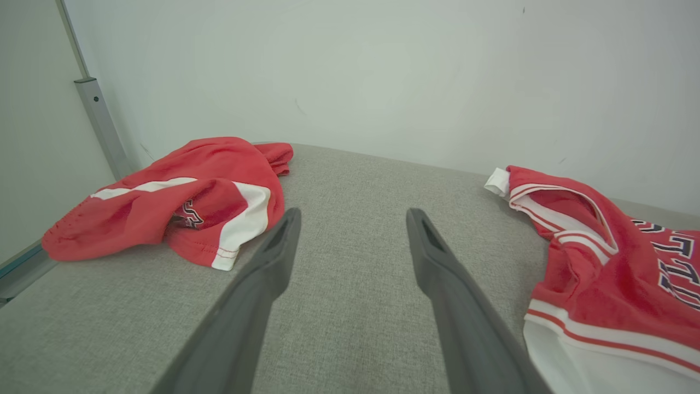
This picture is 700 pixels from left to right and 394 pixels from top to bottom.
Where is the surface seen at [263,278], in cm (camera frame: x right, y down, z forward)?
(-2.5, 2.0, 7.6)

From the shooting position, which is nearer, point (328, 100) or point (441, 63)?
point (441, 63)

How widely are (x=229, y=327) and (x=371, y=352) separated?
12.8cm

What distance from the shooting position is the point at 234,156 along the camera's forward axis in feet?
0.987

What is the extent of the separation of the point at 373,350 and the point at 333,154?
0.306 m

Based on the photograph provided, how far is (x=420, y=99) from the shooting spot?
20.13 inches

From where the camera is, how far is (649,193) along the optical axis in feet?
1.682

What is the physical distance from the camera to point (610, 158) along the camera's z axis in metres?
0.497

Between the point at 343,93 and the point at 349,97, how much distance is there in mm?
14

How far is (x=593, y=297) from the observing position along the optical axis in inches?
6.99

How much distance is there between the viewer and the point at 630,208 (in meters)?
0.363

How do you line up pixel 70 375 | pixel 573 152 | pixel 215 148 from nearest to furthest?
pixel 70 375, pixel 215 148, pixel 573 152

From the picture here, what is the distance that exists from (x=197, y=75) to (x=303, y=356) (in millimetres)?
620

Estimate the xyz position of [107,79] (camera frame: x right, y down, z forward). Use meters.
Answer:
(-0.566, -0.297, 0.590)

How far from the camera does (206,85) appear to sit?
22.27 inches

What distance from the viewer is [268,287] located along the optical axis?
0.078 metres

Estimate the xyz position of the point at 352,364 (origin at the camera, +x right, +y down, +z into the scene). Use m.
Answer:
(0.001, 0.096, 0.160)

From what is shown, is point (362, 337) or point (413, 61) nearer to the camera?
point (362, 337)

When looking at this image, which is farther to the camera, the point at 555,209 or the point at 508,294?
the point at 555,209

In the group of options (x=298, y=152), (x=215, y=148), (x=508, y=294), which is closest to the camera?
(x=508, y=294)

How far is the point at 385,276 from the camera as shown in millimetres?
211

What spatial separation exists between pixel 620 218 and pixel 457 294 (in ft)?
0.982

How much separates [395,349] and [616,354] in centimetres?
13.8
